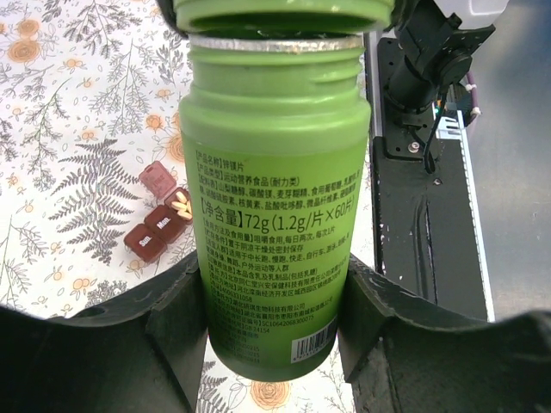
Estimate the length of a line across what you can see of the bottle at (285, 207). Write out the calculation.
Real span ~ 4.3 cm
Endpoints: (194, 207), (355, 207)
Span in the image = 355 - 194 = 161 px
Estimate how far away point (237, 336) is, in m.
0.10
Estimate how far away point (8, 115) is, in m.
0.41
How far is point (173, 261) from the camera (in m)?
0.37
